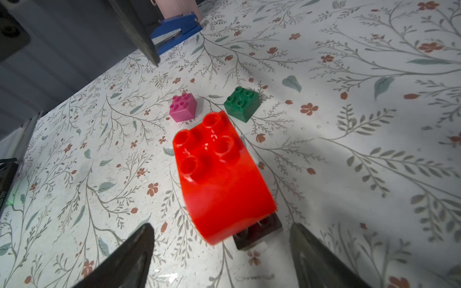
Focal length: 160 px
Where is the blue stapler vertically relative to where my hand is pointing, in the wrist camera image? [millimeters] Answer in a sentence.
The vertical component of the blue stapler's offset from the gripper axis, in the wrist image, is 138 mm up.

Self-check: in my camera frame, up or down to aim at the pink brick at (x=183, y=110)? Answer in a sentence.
In image space, the end effector points at the pink brick at (x=183, y=110) after moving up.

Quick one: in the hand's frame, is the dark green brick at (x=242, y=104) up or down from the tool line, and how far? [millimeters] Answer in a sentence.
For the arm to point straight at the dark green brick at (x=242, y=104), its up/down shift in the gripper's own frame is 40 mm up.

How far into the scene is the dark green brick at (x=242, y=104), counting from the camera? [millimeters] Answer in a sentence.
In camera coordinates, the dark green brick at (x=242, y=104) has a depth of 187 mm.

